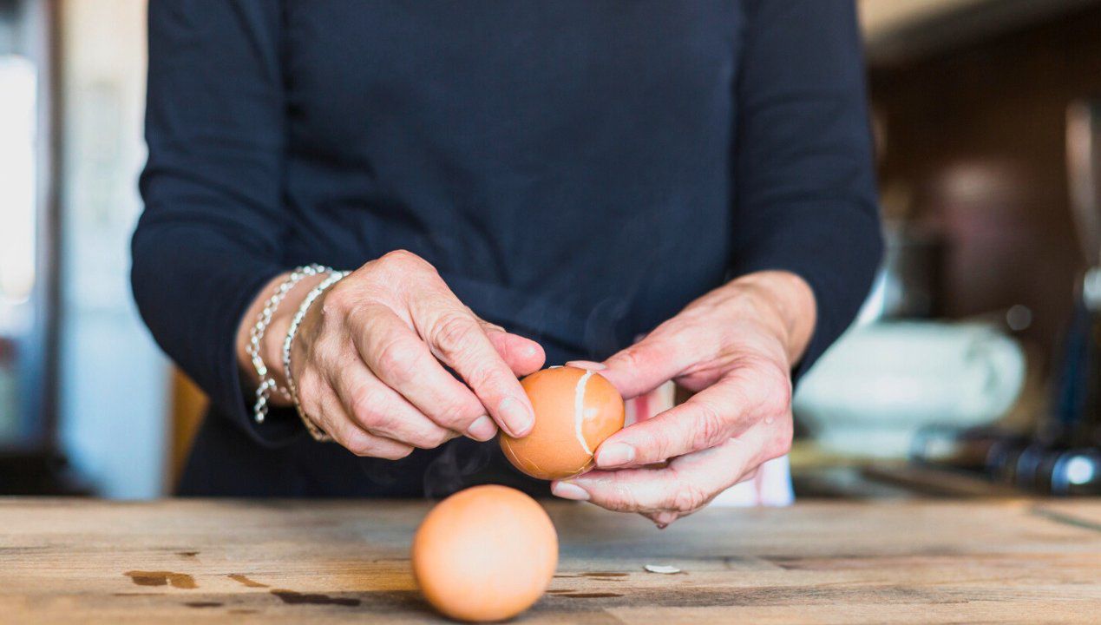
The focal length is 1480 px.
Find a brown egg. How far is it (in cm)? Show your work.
Position in the image: (565, 422)
Opposite edges: (527, 473), (600, 376)
Size in the image = sqrt((600 - 527)^2 + (473 - 376)^2) = 121 px
True size: about 5.0 cm
Distance = focal length * true size / size in the image = 1480 * 5.0 / 121 = 61.2 cm
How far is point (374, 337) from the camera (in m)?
0.553
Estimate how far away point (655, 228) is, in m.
0.778
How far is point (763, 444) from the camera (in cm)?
62.9
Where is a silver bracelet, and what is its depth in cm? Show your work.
Position in the image: (287, 351)
Opposite edges: (310, 434), (330, 273)
Size in the image = sqrt((330 - 310)^2 + (434 - 273)^2) = 162 px
True size: about 6.9 cm
Distance = focal length * true size / size in the image = 1480 * 6.9 / 162 = 63.0 cm
